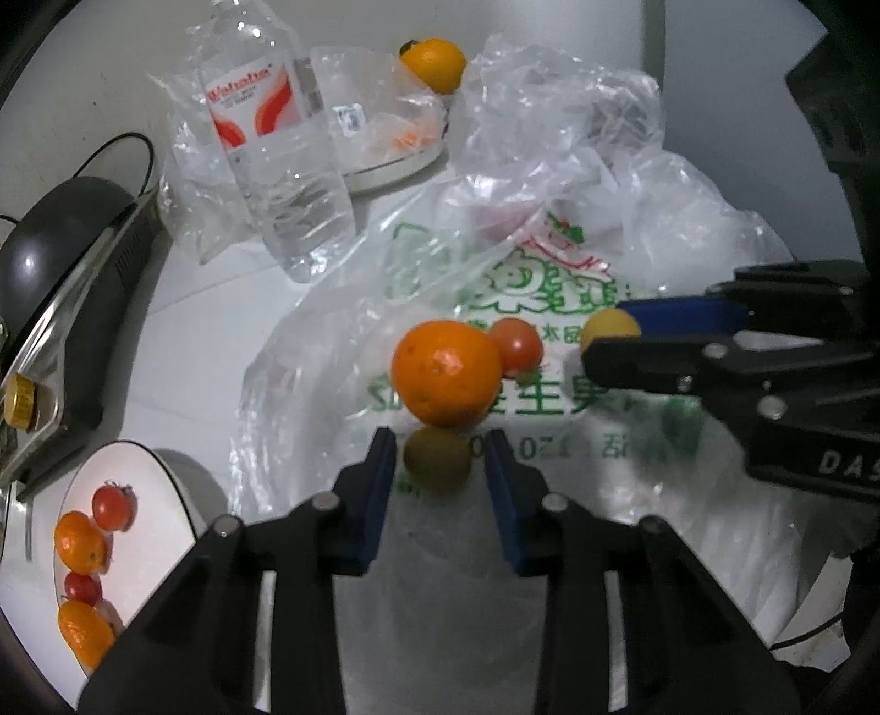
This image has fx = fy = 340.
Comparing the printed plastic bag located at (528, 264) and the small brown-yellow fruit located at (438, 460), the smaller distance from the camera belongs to the small brown-yellow fruit.
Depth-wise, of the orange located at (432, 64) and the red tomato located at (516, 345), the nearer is the red tomato.
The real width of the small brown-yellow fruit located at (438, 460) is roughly 2.5 cm.
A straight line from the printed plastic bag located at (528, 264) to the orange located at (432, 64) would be 34.3 cm long.
